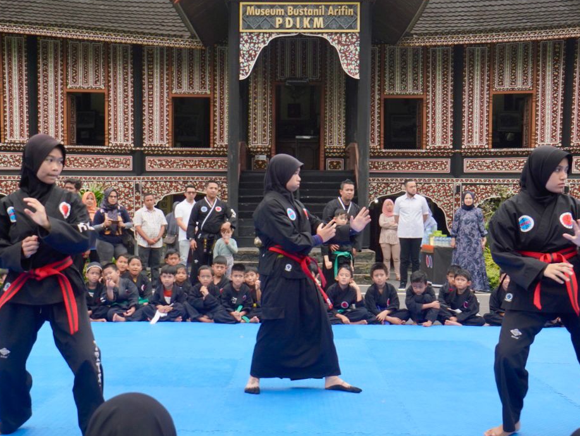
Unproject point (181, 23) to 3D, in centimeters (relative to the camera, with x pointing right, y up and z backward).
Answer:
(-240, 431, -1585)

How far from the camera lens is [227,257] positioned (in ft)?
37.3

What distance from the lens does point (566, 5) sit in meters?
15.6

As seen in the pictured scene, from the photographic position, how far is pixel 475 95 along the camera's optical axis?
53.6 ft

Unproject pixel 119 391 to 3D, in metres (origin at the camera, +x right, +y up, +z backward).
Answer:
(-1.40, -1.42, -5.75)

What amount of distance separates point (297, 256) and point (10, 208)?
2287 millimetres

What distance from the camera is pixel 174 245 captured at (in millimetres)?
12776

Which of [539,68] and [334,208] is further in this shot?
[539,68]

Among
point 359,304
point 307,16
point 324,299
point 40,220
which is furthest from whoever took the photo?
point 307,16

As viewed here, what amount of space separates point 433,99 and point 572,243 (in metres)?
12.3

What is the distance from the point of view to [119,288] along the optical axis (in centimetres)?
988

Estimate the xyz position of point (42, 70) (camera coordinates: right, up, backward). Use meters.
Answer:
(-5.63, 3.34, -16.20)

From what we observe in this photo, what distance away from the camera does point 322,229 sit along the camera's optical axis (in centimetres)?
565

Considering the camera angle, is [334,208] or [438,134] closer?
[334,208]

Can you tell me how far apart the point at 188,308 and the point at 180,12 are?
21.2ft

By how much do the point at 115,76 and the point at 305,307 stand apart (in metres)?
12.1

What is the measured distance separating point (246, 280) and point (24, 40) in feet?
30.9

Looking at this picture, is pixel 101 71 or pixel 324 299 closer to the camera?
pixel 324 299

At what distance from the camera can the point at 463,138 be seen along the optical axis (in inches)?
642

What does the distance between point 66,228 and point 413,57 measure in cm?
1345

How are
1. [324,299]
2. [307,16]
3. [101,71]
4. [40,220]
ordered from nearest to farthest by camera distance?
[40,220]
[324,299]
[307,16]
[101,71]

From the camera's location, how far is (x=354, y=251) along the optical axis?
12899 mm

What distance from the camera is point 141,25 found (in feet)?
50.7
